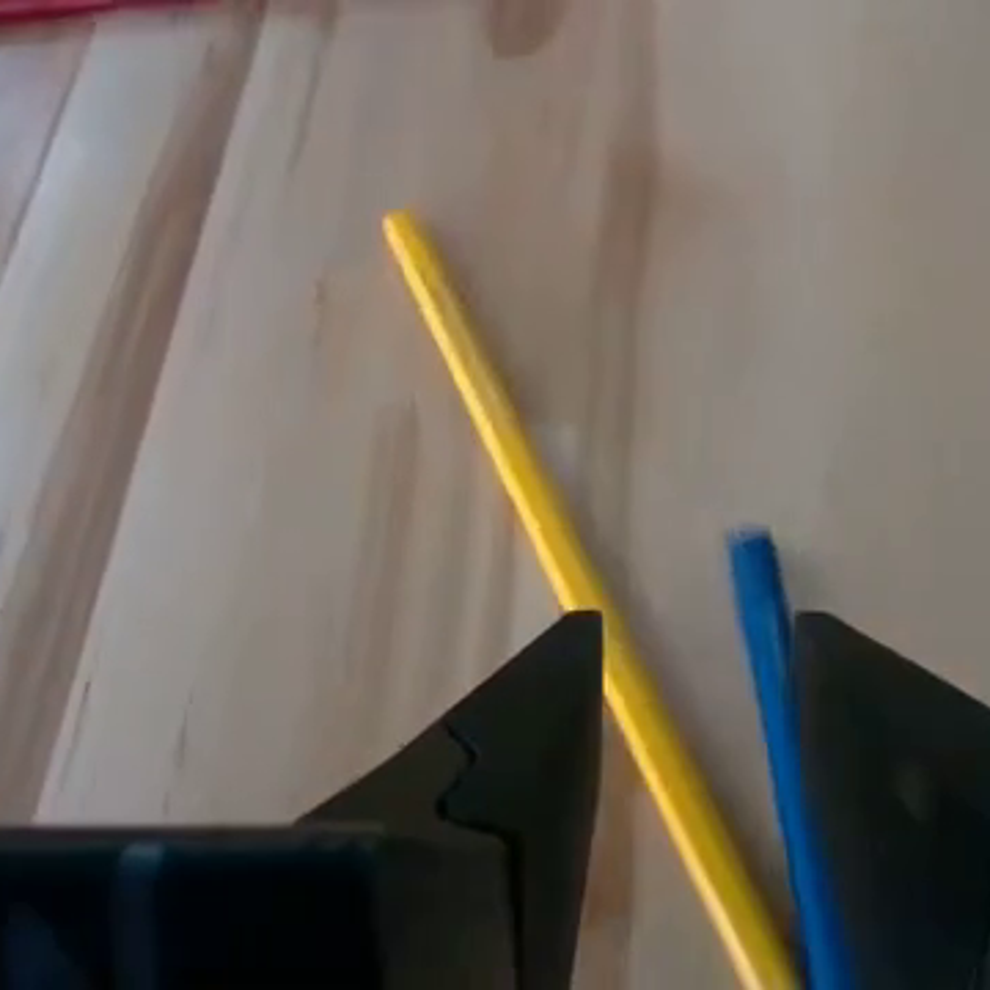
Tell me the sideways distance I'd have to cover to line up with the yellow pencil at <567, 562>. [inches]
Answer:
0.8 inches to the left
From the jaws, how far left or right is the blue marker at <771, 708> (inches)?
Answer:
0.5 inches to the right
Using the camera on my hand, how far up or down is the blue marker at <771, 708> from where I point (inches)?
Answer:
1.0 inches down
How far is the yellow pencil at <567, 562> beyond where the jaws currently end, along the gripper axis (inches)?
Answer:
1.9 inches
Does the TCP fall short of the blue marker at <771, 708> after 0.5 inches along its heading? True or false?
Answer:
true
